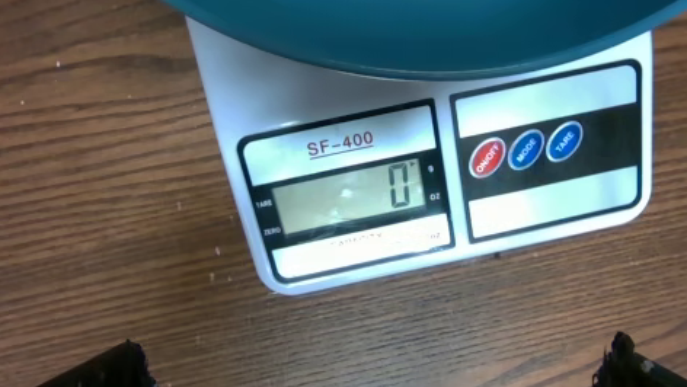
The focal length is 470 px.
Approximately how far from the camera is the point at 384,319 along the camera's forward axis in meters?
0.196

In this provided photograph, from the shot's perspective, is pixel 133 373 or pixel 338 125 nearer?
pixel 133 373

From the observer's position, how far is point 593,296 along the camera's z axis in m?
0.194

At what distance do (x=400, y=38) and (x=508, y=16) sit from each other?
0.029 metres

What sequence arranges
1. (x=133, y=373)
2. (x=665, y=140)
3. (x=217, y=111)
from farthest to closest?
1. (x=665, y=140)
2. (x=217, y=111)
3. (x=133, y=373)

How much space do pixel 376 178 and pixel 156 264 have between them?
0.311ft

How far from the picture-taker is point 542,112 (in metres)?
0.161

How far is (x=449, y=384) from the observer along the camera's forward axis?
201 mm

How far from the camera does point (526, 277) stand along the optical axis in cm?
19.3

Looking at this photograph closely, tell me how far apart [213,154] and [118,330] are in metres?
0.083

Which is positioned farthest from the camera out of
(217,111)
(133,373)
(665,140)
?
(665,140)

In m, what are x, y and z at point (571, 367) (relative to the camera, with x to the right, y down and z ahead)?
(0.101, 0.077, 0.200)

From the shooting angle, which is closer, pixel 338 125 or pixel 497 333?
pixel 338 125

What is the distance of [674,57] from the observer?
176mm

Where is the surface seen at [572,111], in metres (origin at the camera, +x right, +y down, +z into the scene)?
(0.081, -0.029, 0.161)

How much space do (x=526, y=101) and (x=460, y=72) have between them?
0.306ft

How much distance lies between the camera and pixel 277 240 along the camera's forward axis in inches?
6.80

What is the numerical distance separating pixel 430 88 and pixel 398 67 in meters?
0.081

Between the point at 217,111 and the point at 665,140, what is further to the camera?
the point at 665,140

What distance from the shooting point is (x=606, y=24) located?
0.269 feet

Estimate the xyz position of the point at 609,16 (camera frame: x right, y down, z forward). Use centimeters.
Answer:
(5.0, -3.3, 8.5)

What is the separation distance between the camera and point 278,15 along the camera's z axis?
0.319 feet

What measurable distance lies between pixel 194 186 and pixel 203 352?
0.070m
